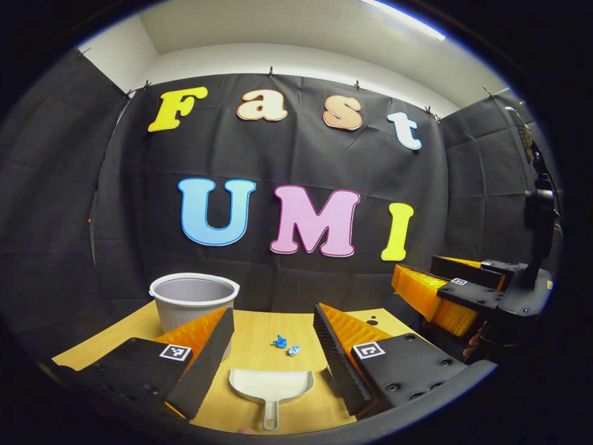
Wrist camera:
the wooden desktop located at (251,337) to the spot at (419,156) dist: 132.3 centimetres
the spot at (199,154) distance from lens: 79.9 centimetres
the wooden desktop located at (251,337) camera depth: 56.4 centimetres
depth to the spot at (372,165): 90.5 centimetres
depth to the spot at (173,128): 77.3 centimetres
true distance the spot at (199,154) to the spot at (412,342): 98.9 centimetres
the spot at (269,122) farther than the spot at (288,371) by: 46.9 centimetres
